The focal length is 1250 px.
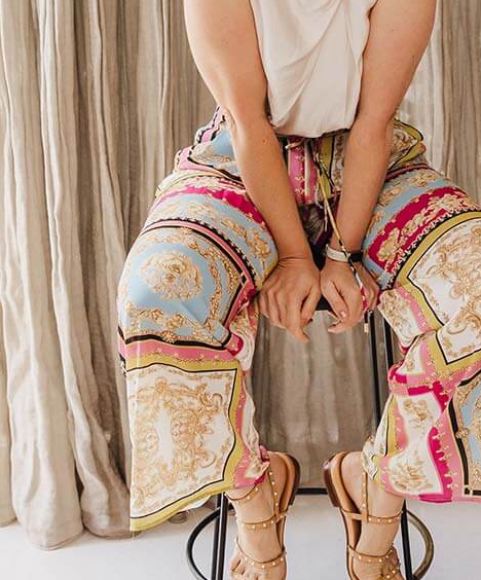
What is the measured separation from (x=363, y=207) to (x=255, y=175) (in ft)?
0.63

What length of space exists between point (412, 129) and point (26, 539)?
116cm

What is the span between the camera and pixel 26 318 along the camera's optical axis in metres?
2.61

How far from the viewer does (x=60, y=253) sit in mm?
2554

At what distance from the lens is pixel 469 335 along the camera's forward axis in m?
1.94

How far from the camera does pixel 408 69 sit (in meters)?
2.09

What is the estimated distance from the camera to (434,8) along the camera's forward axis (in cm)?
208

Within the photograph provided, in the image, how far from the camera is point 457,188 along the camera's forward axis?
2126 mm

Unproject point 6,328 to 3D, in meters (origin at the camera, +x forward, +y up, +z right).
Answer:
(2.64, -0.08, -0.48)

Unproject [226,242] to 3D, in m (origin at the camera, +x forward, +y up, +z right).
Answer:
(2.01, 0.08, -0.02)

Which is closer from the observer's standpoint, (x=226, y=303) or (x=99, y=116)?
(x=226, y=303)

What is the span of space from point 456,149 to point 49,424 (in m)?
1.03

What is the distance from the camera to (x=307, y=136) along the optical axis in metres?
2.16

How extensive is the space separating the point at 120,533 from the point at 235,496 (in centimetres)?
67

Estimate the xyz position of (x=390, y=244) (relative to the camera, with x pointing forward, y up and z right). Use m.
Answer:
(2.08, 0.08, 0.25)

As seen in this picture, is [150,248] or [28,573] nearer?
[150,248]

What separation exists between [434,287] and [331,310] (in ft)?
0.62

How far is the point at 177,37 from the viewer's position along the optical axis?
8.31 ft

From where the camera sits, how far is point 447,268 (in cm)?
197

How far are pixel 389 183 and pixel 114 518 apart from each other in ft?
3.13
